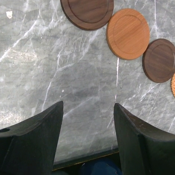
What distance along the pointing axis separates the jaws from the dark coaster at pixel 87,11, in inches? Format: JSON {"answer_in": 6.4}
